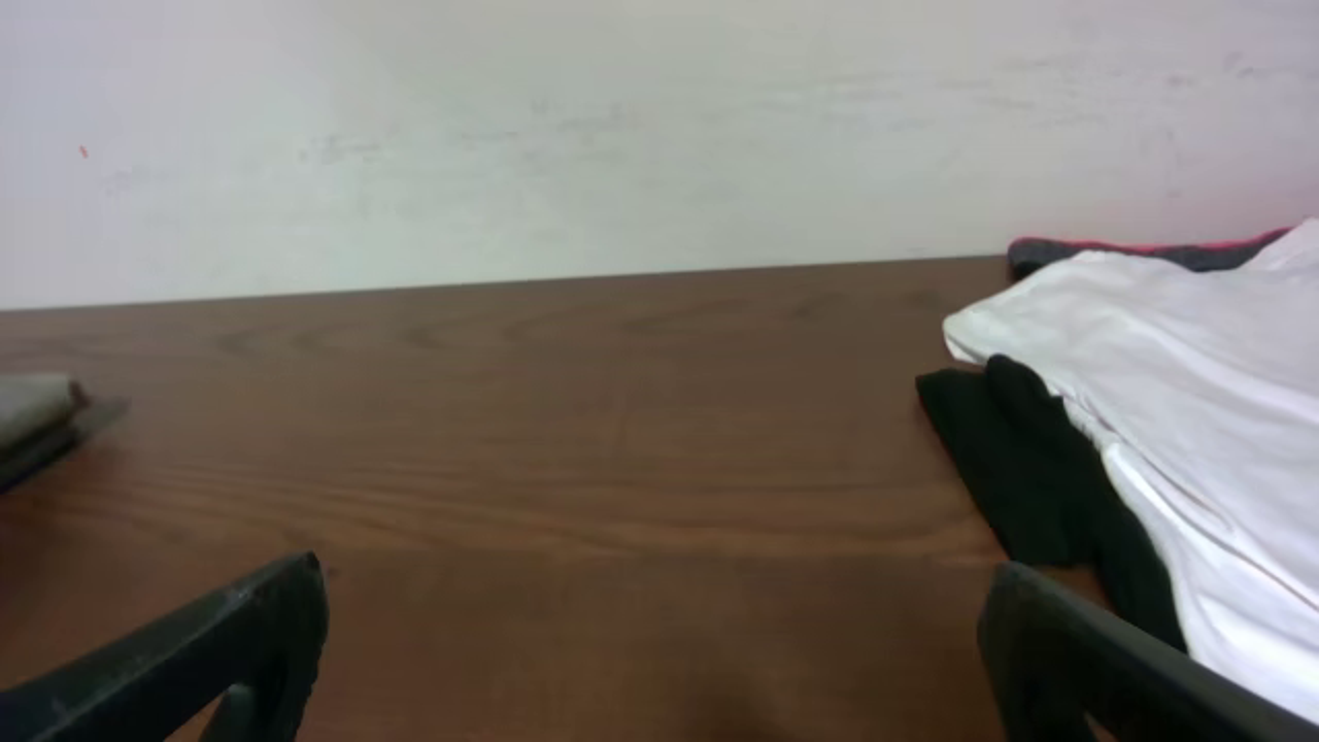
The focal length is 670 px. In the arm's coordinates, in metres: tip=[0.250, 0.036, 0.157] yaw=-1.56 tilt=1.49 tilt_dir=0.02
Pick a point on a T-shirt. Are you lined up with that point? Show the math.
T-shirt: pixel (1175, 372)
Where the gripper would land if it went straight down: below the image
Gap right in the image: about 0.264 m
Gap up in the image: about 0.252 m
Image right, in the arm's axes = (cos(yaw), sin(yaw)) = (cos(-1.56), sin(-1.56)) = (0.011, -1.000)
Image up, in the arm's axes = (-sin(yaw), cos(yaw)) = (1.000, 0.011)
Move = gap right * image right + gap up * image up = 0.264 * (0.011, -1.000) + 0.252 * (1.000, 0.011) = (0.255, -0.261) m
New position = tip + move = (0.250, 0.036) + (0.255, -0.261) = (0.505, -0.225) m
Distance to move = sqrt(0.255^2 + (-0.261)^2) = 0.365 m
Lined up (within 0.02 m)? 0.365 >= 0.02, so no
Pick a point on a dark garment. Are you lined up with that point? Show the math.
Dark garment: pixel (1031, 464)
Where the gripper would land if it went straight down: below the image
Gap right in the image: about 0.158 m
Gap up in the image: about 0.194 m
Image right, in the arm's axes = (cos(yaw), sin(yaw)) = (cos(-1.56), sin(-1.56)) = (0.011, -1.000)
Image up, in the arm's axes = (-sin(yaw), cos(yaw)) = (1.000, 0.011)
Move = gap right * image right + gap up * image up = 0.158 * (0.011, -1.000) + 0.194 * (1.000, 0.011) = (0.196, -0.156) m
New position = tip + move = (0.250, 0.036) + (0.196, -0.156) = (0.446, -0.120) m
Distance to move = sqrt(0.196^2 + (-0.156)^2) = 0.251 m
Lined up (within 0.02 m)? 0.251 >= 0.02, so no
